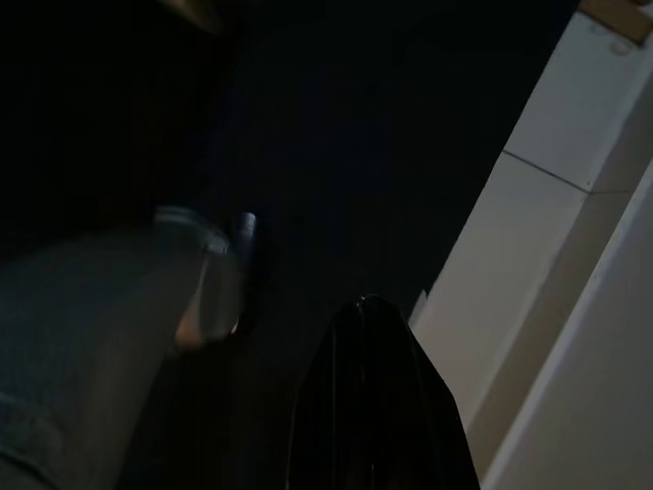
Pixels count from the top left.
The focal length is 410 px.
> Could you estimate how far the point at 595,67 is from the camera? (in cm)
68.9 cm.
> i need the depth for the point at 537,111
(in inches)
27.3 in.
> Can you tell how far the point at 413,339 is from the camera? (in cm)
8.4 cm.
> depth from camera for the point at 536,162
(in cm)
69.2 cm.
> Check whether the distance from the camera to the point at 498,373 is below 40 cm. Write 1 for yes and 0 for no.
0
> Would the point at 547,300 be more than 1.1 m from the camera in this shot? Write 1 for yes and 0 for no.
0
